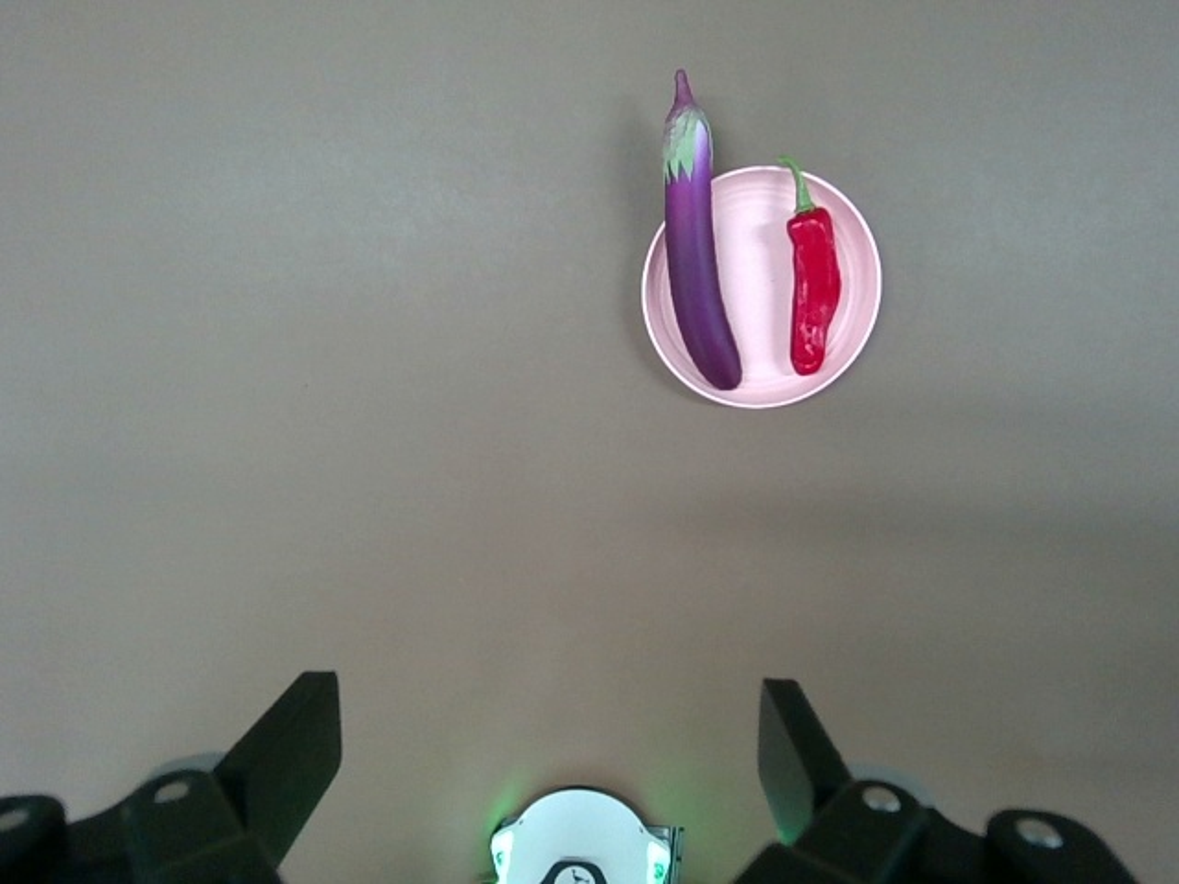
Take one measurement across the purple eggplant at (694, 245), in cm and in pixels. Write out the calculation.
Real span ≈ 22.6 cm
Edges: (675, 99), (713, 385)
Apparent span = √((713 - 675)² + (385 - 99)²) = 289 px
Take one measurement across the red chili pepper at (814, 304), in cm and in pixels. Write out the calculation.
Real span ≈ 14.1 cm
Edges: (809, 196), (818, 369)
Apparent span = √((818 - 809)² + (369 - 196)²) = 173 px
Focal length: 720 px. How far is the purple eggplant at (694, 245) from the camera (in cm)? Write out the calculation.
Depth = focal length × real span / apparent span = 720 × 22.6 / 289 = 56.3 cm
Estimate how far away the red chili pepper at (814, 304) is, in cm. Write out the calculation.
Depth = focal length × real span / apparent span = 720 × 14.1 / 173 = 58.7 cm
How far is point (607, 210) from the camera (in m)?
0.612
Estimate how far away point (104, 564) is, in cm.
71.2
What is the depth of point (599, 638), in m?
0.701
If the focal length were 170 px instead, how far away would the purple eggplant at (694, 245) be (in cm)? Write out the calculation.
Depth = focal length × real span / apparent span = 170 × 22.6 / 289 = 13.3 cm
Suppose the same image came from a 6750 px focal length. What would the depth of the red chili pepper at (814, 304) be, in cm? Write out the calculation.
Depth = focal length × real span / apparent span = 6750 × 14.1 / 173 = 550.1 cm
